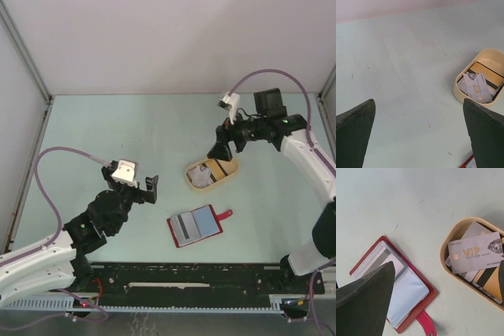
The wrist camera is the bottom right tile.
the grey VIP card at (476,254) aperture needed	5 centimeters
the grey VIP card at (476,254) end-to-end length	9 centimeters
depth at the grey VIP card at (476,254)	33 centimeters
